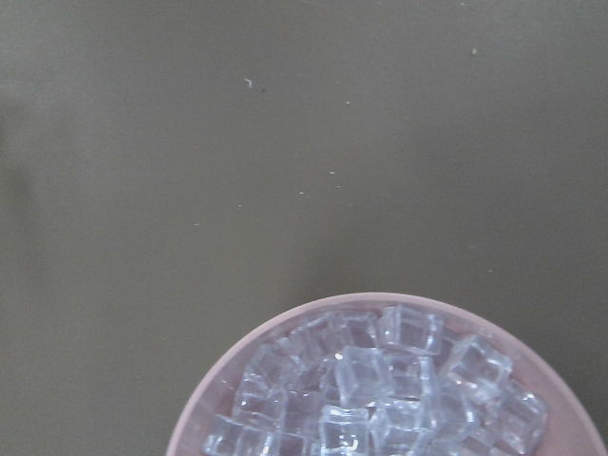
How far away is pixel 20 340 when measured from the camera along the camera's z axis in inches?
11.88

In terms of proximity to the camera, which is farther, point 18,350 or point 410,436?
point 18,350

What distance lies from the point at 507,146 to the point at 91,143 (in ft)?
0.929

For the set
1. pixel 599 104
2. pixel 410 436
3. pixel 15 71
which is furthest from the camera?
pixel 15 71

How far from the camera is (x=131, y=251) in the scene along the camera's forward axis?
0.990ft

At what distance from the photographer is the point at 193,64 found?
1.009 feet

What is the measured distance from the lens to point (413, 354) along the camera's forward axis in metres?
0.218

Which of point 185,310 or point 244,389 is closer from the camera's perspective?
point 244,389

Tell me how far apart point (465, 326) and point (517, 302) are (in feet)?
0.331

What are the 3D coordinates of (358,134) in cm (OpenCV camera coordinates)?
(3.7, -6.5, 29.8)

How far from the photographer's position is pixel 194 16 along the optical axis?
31.0 cm

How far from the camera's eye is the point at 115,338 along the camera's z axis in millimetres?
299

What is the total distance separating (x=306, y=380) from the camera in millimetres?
233

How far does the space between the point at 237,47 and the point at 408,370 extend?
0.237 metres

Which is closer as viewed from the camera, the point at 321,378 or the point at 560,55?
the point at 321,378

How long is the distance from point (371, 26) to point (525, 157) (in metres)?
0.136

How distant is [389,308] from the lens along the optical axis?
21.4cm

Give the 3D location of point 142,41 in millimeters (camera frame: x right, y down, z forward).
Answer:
(-114, -133, 311)

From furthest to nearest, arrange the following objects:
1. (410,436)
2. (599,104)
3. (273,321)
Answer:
(599,104) > (410,436) > (273,321)

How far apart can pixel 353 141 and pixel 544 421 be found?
194 millimetres

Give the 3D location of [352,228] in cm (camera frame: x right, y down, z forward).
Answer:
(3.2, -0.1, 29.5)

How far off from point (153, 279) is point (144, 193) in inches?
2.34

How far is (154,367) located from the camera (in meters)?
0.296
